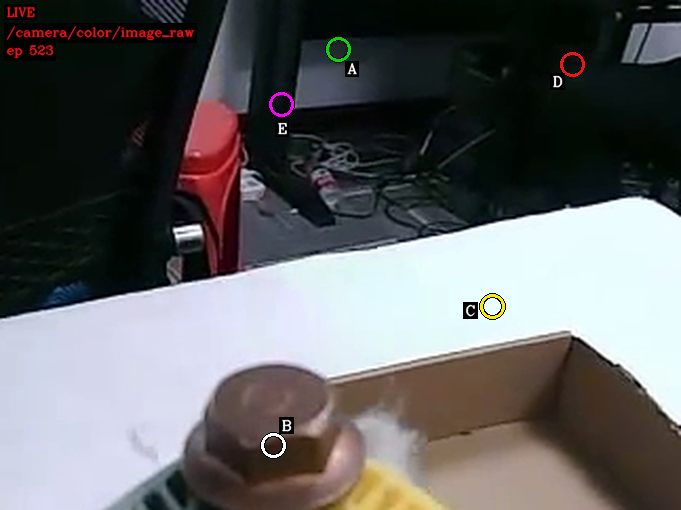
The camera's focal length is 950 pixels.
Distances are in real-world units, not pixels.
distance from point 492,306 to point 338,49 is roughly 188cm
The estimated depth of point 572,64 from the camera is 200cm.
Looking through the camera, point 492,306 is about 58cm away.
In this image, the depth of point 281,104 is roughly 223cm.
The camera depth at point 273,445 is 11cm.
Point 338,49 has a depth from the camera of 238cm.
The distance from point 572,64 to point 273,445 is 200cm.
